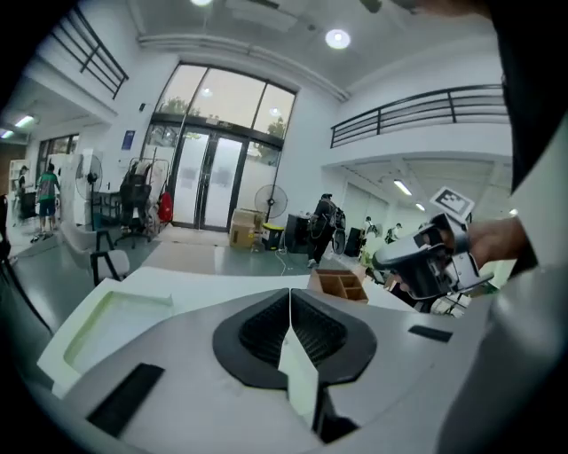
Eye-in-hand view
<question>The spot at column 264, row 285 is how far from the camera (m)? Return JSON.</question>
<answer>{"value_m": 0.5}</answer>
<question>The spot at column 267, row 270 is how far from the camera (m)? Return JSON.</question>
<answer>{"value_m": 2.1}</answer>
<question>The spot at column 209, row 270 is how far from the camera (m)? Return JSON.</question>
<answer>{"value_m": 1.7}</answer>
<question>The spot at column 337, row 169 is how far from the camera (m)? Return JSON.</question>
<answer>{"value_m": 3.8}</answer>
<question>The spot at column 300, row 183 is how far from the camera (m)? Return JSON.</question>
<answer>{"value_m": 3.5}</answer>
<question>The spot at column 263, row 135 is how far from the camera (m)? Return JSON.</question>
<answer>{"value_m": 3.0}</answer>
